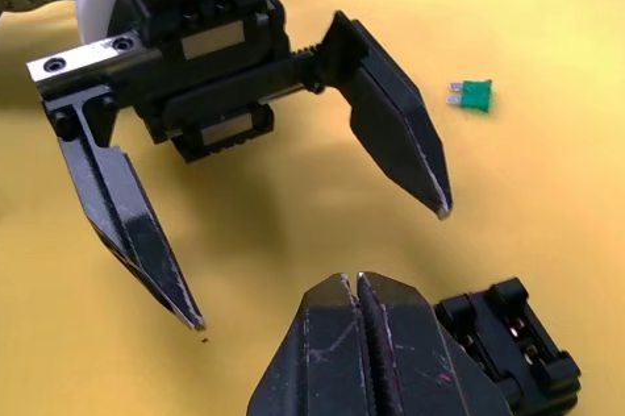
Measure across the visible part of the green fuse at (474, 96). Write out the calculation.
Actual span ≈ 1.7 cm
Edge pixels: (450, 96), (490, 96)
Span in the image = 490 − 450 = 40 px
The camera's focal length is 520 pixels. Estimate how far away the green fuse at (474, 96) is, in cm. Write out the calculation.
Distance = focal length × actual span ÷ span in the image = 520 × 1.7 ÷ 40 = 22.1 cm
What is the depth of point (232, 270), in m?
0.175
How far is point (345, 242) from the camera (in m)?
0.182
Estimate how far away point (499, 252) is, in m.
0.182
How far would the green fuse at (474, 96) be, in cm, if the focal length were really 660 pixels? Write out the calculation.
Distance = focal length × actual span ÷ span in the image = 660 × 1.7 ÷ 40 = 28.1 cm
